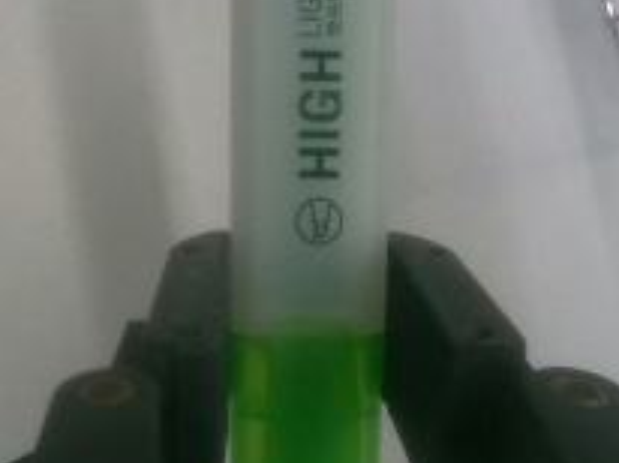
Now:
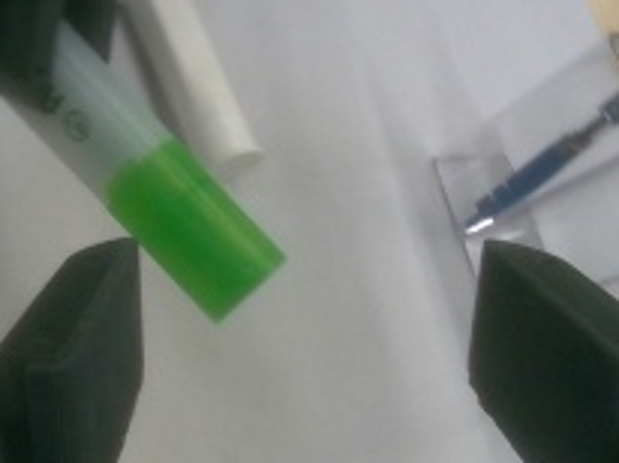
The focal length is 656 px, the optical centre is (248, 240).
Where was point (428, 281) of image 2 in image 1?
out of view
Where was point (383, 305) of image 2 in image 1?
out of view
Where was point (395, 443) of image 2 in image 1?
[462, 184]
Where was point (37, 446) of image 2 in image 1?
on the gripper
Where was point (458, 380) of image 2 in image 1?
[558, 102]
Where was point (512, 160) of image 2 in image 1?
out of view
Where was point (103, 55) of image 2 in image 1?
moved
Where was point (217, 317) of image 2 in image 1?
moved
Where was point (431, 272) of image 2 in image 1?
out of view
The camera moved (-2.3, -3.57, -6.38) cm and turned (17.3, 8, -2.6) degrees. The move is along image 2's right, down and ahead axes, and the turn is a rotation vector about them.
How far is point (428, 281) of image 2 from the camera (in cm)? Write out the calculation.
Match in image 1: out of view, so can't triangulate
Depth ≈ 29.5 cm
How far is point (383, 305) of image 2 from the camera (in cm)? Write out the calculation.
Match in image 1: out of view, so can't triangulate
Depth ≈ 27.9 cm
